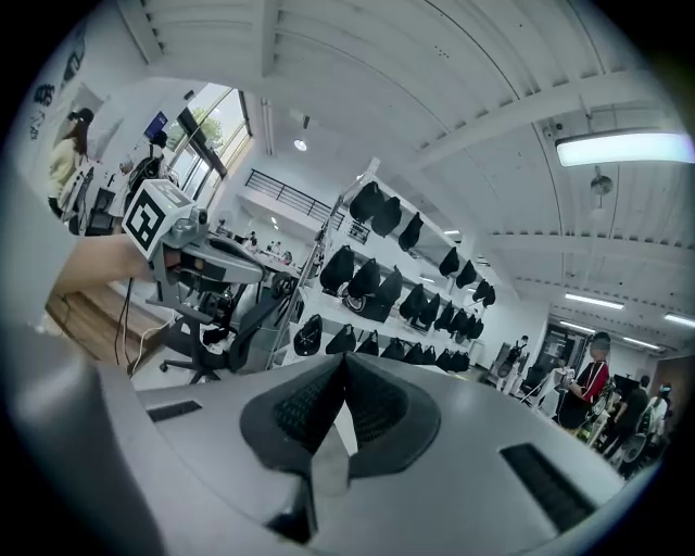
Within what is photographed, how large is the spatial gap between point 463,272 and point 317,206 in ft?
21.112

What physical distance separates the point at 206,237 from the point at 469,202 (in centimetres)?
283.4

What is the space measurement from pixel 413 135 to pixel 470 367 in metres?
5.823

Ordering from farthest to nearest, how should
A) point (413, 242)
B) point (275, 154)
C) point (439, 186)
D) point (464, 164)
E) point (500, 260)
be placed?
1. point (275, 154)
2. point (500, 260)
3. point (439, 186)
4. point (464, 164)
5. point (413, 242)

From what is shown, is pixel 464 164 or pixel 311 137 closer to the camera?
pixel 464 164

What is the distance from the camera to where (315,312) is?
90.8 centimetres

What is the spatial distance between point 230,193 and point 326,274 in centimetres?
671.2

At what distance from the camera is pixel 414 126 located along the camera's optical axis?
1.300m

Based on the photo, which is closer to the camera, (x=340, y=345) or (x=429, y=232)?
(x=340, y=345)

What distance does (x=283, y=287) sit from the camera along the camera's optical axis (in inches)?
43.19

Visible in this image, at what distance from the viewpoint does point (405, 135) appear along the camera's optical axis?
145.3cm

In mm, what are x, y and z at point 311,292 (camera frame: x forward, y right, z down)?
(899, -198, 103)

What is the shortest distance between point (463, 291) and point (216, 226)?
23.419 feet

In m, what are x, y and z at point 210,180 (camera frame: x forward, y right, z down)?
(3.950, -4.385, -3.003)

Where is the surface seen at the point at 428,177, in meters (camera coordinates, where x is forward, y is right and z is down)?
(1.745, 1.011, -1.198)

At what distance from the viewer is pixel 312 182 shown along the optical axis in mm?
6450

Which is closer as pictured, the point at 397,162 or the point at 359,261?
the point at 359,261

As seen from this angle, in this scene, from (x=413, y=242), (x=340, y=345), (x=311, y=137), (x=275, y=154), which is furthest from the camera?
(x=275, y=154)

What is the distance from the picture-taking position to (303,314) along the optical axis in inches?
34.97

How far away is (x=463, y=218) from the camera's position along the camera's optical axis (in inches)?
81.41

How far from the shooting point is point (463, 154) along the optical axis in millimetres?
1315

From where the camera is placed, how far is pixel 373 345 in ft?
3.365

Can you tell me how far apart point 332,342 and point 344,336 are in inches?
3.32
